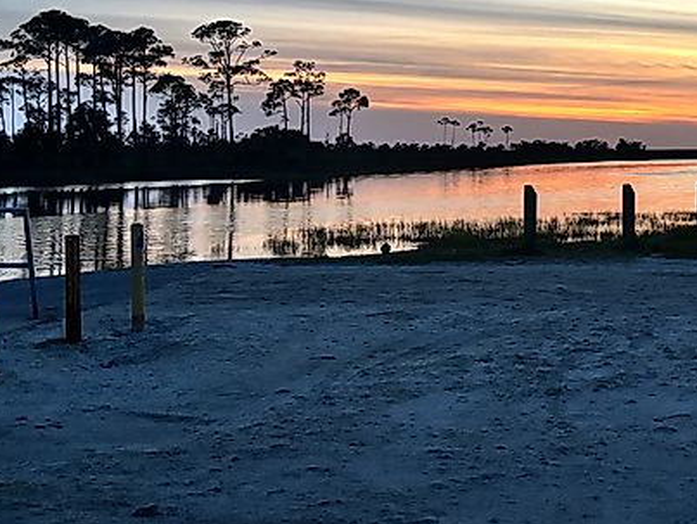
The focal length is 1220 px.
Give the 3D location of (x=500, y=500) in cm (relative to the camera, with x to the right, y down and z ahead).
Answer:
(79, 123, 637)

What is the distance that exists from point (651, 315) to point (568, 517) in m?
6.34

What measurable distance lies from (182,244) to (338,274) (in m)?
14.2

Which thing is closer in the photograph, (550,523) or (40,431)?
(550,523)

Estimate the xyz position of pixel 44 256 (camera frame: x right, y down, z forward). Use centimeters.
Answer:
(-627, -15, 2648)

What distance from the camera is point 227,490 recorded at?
22.2 ft

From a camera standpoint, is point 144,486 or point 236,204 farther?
point 236,204

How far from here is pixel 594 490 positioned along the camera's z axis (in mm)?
6449

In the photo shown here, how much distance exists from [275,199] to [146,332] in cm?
4257

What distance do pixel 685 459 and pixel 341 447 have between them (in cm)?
206

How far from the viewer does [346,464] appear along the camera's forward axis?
7191mm

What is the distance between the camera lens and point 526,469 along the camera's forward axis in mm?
6896

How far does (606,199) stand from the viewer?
159ft

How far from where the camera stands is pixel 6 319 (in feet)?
43.7

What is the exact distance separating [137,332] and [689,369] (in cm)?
534

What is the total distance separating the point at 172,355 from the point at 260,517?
4.73 m

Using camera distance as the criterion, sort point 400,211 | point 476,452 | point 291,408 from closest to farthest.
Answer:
point 476,452
point 291,408
point 400,211

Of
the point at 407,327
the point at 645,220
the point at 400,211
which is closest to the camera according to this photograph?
the point at 407,327

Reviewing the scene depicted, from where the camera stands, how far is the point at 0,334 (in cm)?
1207

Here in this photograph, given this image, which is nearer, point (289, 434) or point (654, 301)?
point (289, 434)

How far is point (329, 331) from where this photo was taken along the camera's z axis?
1173 cm

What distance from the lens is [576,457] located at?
7.08m

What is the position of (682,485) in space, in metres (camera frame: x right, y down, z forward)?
(1.77, 1.19, 6.46)
